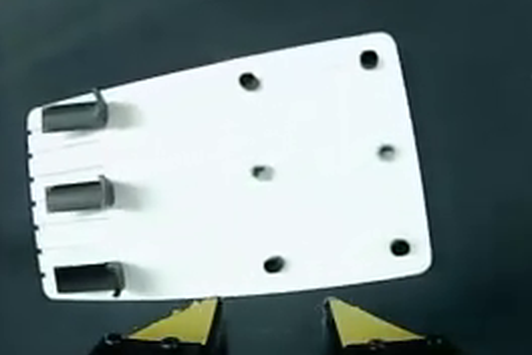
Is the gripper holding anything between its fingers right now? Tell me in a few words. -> No, nothing between them
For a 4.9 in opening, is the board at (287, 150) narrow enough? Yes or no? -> no
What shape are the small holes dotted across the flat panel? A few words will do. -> Round or slightly oval
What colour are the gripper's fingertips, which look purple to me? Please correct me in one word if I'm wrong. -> Yellow
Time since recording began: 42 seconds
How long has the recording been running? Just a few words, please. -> 42 seconds
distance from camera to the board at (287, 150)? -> 10.8 in
